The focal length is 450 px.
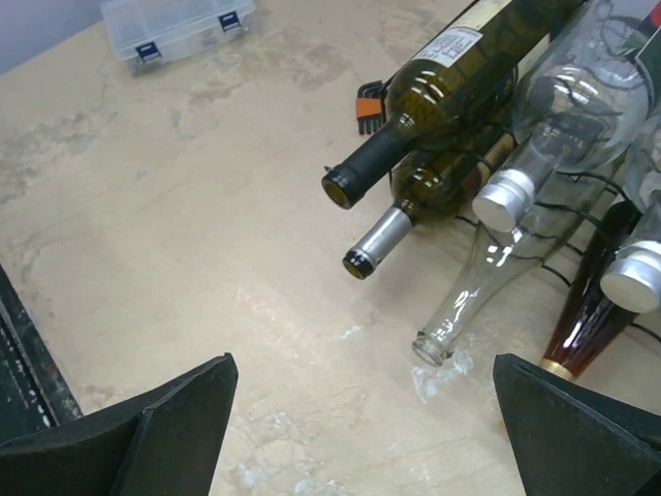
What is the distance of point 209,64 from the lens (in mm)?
654

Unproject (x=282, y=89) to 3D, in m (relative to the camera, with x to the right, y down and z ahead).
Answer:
(-0.062, -0.210, 0.604)

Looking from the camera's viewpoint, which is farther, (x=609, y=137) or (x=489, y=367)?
(x=489, y=367)

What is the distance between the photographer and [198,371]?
0.125 metres

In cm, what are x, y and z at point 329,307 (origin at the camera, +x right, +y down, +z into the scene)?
(0.0, 5.8, 43.9)

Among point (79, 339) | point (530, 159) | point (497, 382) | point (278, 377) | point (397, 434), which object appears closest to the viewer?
point (497, 382)

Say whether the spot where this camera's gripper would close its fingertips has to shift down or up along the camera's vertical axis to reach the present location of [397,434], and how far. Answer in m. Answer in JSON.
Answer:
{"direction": "down", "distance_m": 0.120}

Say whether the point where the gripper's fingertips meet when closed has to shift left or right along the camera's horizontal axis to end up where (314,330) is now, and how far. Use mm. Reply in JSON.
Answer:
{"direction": "left", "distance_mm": 26}

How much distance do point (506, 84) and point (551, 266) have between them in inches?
7.13

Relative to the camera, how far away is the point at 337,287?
17.65 inches

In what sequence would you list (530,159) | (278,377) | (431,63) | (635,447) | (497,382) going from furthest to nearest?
(278,377) → (431,63) → (530,159) → (497,382) → (635,447)

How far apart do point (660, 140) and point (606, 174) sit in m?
0.058

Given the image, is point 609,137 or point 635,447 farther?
point 609,137

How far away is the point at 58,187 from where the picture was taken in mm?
581

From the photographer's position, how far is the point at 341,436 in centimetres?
37.9

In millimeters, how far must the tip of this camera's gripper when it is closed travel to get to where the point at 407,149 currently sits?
222

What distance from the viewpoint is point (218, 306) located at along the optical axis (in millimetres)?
462

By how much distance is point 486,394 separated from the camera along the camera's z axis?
374 mm

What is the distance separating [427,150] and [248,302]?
0.233 m

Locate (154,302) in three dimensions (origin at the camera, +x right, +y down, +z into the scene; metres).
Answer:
(-0.180, 0.056, 0.477)

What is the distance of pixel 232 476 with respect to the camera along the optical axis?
0.380 metres

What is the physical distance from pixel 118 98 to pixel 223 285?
35.3 cm

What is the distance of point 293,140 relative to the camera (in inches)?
21.89

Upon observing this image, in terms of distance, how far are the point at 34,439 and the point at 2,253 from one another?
56.5 centimetres

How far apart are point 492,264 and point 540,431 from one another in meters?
0.278

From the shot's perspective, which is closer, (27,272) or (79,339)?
(79,339)

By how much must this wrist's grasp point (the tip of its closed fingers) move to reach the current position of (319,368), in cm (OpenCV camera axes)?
(-2.0, 7.2, 26.6)
